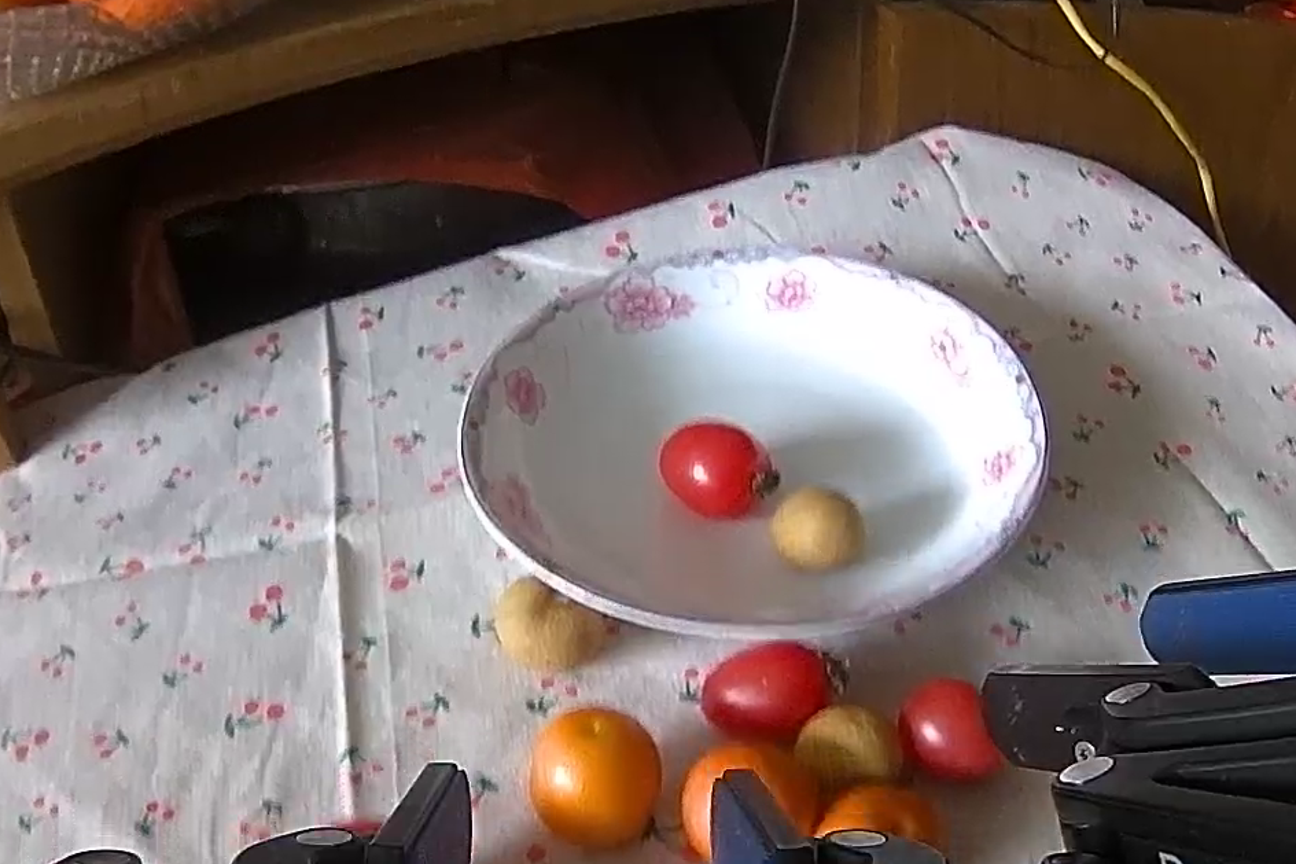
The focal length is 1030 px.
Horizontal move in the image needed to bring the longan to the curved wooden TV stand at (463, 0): left.
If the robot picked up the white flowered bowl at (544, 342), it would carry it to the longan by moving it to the right in the frame.
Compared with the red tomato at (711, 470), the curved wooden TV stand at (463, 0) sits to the left in the photo.
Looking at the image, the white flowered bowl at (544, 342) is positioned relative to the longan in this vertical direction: up.
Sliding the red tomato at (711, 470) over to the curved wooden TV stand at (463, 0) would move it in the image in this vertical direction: up.
